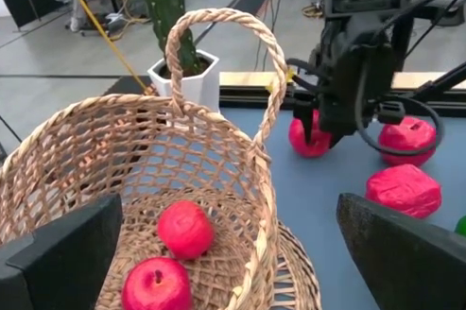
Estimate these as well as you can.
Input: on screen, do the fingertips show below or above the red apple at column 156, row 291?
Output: above
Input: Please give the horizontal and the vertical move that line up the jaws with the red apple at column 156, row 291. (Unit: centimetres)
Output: 6.0 to the left / 18.6 down
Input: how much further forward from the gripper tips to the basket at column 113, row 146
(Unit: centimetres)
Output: 29.3
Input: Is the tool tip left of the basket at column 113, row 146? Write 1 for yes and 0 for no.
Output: 0
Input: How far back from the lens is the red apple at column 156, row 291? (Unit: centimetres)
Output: 32.0
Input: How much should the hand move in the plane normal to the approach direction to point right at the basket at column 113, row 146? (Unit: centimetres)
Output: 13.2 to the left / 7.1 down
